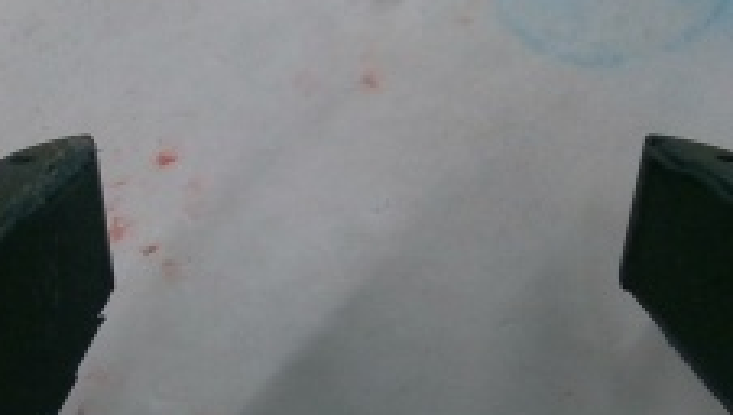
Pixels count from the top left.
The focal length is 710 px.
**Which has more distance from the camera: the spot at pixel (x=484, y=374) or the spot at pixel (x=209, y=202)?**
the spot at pixel (x=209, y=202)

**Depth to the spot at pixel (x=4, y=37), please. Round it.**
0.18 m

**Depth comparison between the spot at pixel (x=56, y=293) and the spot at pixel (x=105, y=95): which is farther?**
the spot at pixel (x=105, y=95)

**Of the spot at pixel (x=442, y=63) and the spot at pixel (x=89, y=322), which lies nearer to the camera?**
the spot at pixel (x=89, y=322)

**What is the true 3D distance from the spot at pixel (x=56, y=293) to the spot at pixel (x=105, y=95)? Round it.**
0.09 m

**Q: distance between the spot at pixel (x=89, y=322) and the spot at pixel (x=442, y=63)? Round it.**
0.09 m

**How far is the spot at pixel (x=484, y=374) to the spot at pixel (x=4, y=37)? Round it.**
0.15 m

